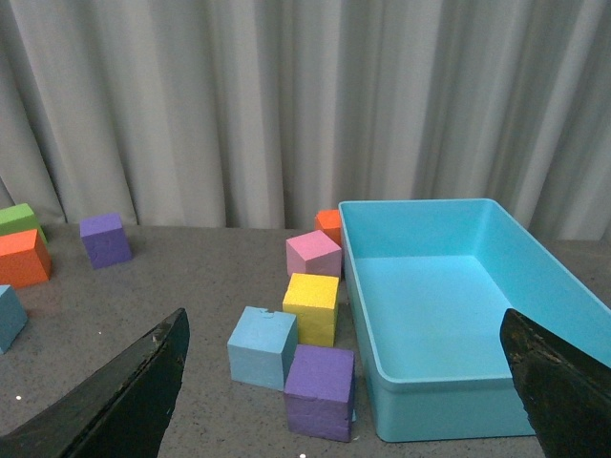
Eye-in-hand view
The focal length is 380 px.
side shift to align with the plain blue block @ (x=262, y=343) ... 5 centimeters left
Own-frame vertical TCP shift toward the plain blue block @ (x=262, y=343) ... Down
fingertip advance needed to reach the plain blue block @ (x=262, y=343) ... 21 centimeters
